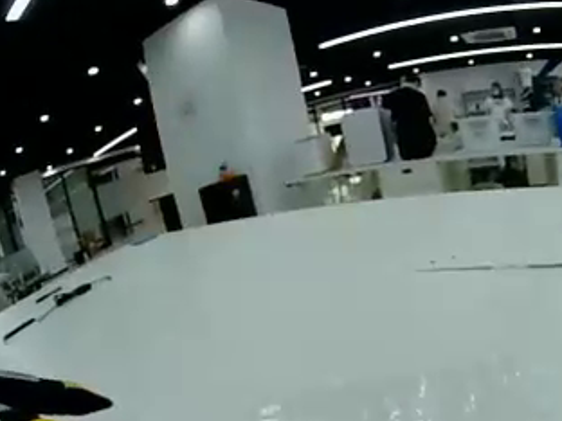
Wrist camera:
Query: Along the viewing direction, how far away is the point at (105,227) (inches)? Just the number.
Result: 221.3
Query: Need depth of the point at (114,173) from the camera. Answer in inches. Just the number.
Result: 232.7
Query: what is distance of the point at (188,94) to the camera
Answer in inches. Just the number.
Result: 118.8
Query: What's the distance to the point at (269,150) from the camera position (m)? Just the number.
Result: 2.976
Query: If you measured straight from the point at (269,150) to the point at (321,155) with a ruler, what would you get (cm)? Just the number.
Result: 44.2
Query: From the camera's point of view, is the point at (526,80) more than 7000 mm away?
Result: No.
